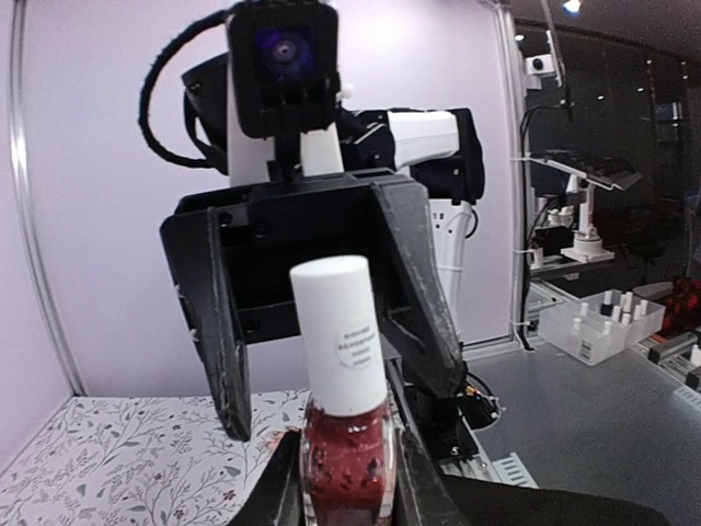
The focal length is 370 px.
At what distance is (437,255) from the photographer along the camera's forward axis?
47.4cm

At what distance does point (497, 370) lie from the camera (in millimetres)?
644

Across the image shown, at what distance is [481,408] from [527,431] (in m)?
0.09

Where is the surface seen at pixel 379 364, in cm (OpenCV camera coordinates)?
(0.7, 2.1, 7.3)

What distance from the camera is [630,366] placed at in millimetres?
551

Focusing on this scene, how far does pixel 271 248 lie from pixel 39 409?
81.0 cm

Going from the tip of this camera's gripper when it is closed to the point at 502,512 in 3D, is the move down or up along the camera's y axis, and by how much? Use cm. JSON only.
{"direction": "down", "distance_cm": 21.0}

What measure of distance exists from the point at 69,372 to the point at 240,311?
828mm

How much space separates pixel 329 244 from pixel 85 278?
73.5cm

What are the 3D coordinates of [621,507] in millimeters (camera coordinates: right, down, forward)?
(282, 256, 250)

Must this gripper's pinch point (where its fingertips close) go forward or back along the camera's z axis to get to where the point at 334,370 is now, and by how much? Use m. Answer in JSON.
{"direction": "back", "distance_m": 0.025}

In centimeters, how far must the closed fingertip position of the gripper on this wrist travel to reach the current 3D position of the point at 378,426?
2.9

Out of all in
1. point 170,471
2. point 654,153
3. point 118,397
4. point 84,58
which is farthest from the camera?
point 654,153

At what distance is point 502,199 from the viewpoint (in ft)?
2.25

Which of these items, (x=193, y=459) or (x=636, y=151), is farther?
(x=636, y=151)

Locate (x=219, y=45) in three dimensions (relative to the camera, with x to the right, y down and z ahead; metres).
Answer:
(-0.232, -0.388, 0.580)

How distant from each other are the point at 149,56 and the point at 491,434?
2.881ft

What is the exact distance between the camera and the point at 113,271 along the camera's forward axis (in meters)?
0.66

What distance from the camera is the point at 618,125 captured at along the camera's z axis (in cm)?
303.1

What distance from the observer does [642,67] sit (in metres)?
2.89

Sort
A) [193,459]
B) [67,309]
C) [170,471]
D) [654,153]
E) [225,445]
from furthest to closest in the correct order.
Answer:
[654,153], [67,309], [225,445], [193,459], [170,471]

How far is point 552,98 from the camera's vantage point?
0.62 meters

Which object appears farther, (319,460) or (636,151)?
(636,151)

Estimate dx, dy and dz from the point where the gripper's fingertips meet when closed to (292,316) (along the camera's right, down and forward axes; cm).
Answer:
(-2.4, -2.6, 6.7)

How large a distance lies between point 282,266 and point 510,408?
1.740 feet

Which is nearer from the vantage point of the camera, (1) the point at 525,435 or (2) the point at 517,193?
(1) the point at 525,435

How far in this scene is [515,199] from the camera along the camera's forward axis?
2.212 ft
